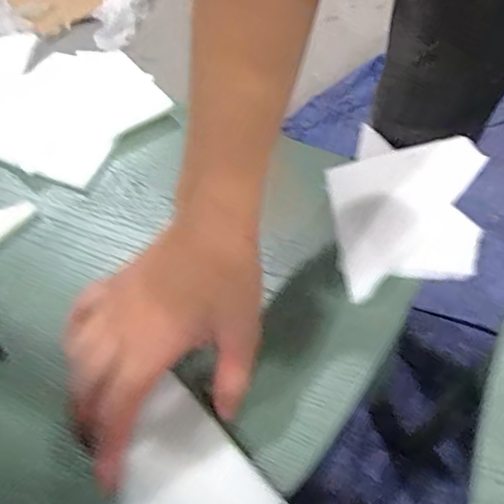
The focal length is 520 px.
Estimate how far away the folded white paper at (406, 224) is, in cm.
44.7
